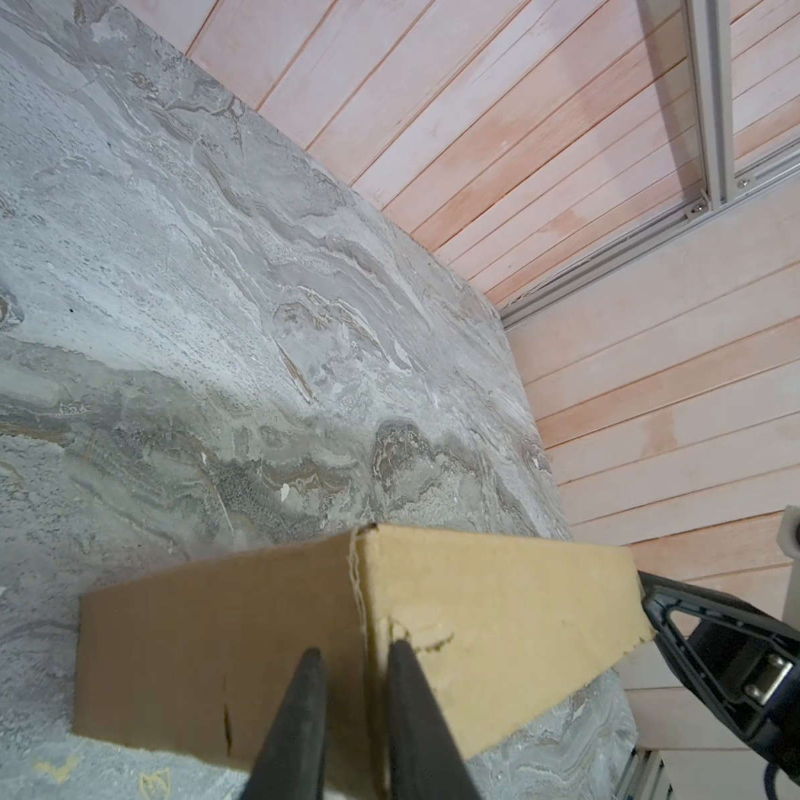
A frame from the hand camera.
**Question:** Where does the cardboard @ (518, 615) sit laterally compared with the fingertips? Answer in cm. Answer in a sentence.
**Answer:** Lining my fingers up with the cardboard @ (518, 615) takes a sideways move of 5.2 centimeters to the right.

**Question:** If the gripper moves 7 centimeters in the direction it points, is it still short of the cardboard @ (518, 615), or not?
**Answer:** nope

